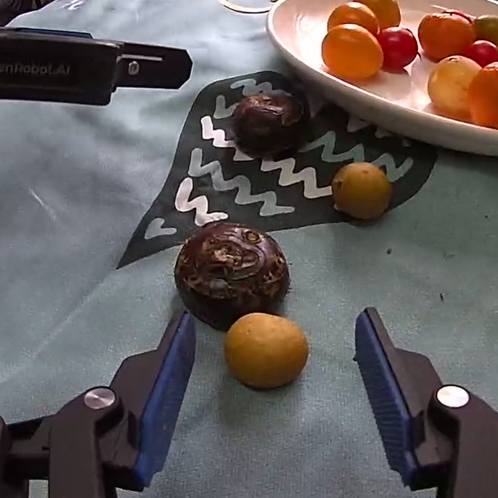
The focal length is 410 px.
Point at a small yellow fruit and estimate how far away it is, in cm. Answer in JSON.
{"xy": [266, 350], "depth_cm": 12.4}
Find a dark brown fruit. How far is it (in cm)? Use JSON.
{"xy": [232, 269], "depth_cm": 14.5}
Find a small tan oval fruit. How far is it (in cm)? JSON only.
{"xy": [362, 191], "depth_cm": 17.2}
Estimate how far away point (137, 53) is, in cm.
15.0
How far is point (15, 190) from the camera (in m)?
0.203
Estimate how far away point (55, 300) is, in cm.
15.7
